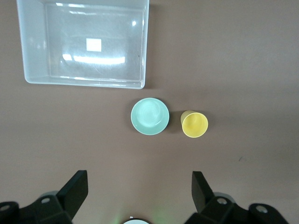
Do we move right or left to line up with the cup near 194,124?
right
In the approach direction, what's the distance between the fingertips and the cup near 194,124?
approx. 39.9 cm
